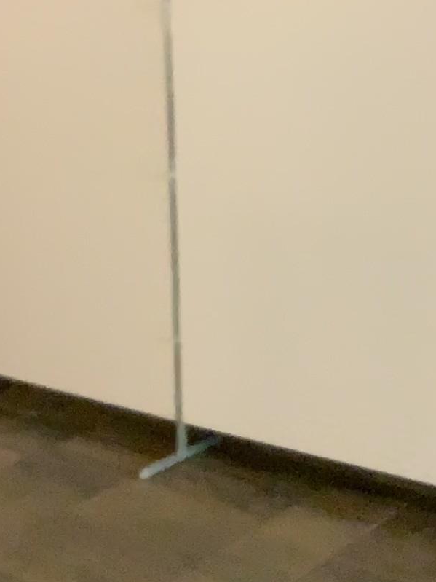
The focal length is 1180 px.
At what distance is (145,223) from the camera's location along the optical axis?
4279 mm

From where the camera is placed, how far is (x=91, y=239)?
14.7ft

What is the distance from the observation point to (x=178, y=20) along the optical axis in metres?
3.99

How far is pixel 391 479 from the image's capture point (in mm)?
3918

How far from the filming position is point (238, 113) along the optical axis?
3904mm

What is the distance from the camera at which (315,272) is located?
384 centimetres

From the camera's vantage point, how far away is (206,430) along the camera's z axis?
4.34 m

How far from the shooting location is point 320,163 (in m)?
3.74

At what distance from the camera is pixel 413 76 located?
346 centimetres

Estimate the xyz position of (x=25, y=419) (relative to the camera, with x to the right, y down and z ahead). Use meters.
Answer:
(-0.75, 0.49, 4.74)
